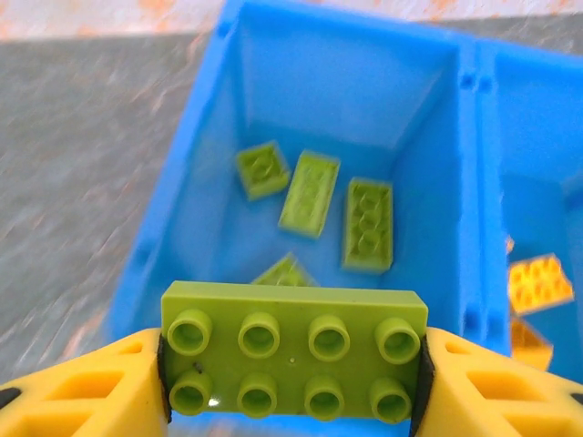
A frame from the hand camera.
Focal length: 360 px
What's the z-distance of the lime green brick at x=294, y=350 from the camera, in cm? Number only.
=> 8.3
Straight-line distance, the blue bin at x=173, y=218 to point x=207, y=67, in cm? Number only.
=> 8.6
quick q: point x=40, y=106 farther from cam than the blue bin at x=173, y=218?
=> yes
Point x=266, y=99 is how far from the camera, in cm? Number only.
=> 27.9
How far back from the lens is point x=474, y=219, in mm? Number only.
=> 168
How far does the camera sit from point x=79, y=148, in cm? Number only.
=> 29.0
